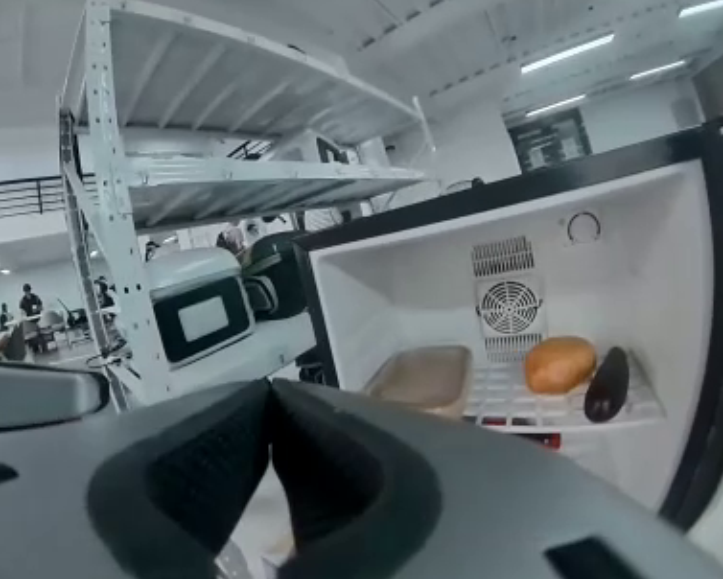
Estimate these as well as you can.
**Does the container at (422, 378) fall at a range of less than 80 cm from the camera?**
Yes

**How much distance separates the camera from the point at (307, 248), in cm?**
Maybe 33.3 cm.

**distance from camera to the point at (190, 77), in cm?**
The camera is 64.5 cm from the point at (190, 77).

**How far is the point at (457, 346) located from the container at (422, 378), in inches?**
About 3.9 in.

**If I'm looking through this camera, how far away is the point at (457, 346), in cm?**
I'd estimate 45.6 cm.

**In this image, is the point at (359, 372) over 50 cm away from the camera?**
No

